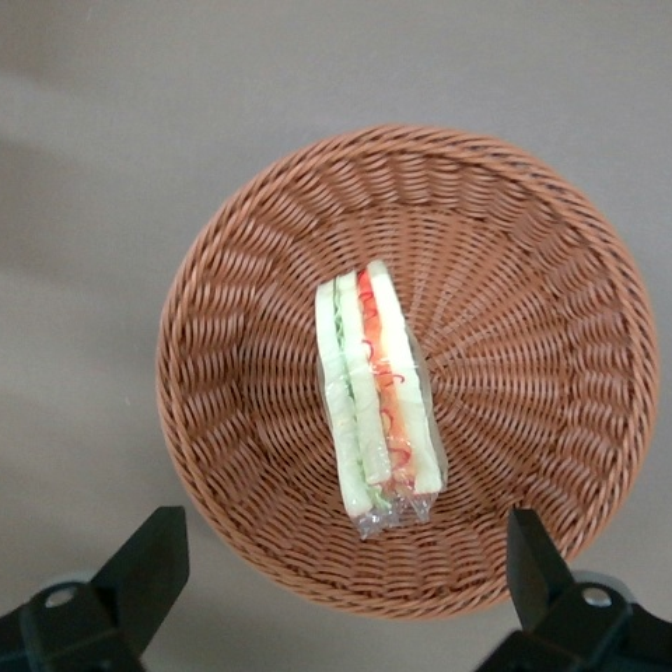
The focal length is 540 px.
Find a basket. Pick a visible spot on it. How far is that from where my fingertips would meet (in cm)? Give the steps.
Where the fingertips would meet: at (351, 517), depth ≈ 16.3 cm
Basket: at (522, 294), depth ≈ 34.6 cm
Ahead = object depth - fingertip depth = 34.6 - 16.3 = 18.3 cm
Right of the fingertips ≈ 9.6 cm
Down from the fingertips ≈ -8.3 cm
Distance = √(ahead² + right² + down²) = √(18.3² + 9.6² + (-8.3)²) = 22.3 cm
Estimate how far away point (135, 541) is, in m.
0.126
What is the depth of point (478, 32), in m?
0.345
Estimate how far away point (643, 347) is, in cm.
30.7
